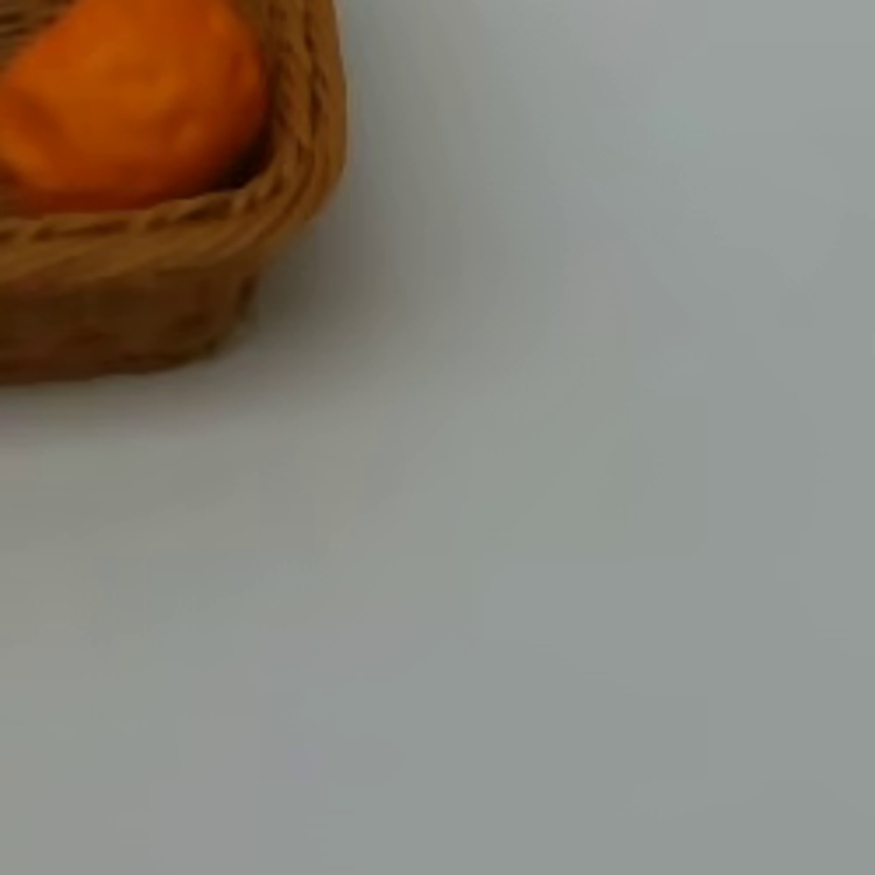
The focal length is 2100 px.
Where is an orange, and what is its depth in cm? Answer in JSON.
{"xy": [127, 106], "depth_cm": 51.4}
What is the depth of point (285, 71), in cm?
55.3
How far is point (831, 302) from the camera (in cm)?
57.2
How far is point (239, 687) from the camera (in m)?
0.483
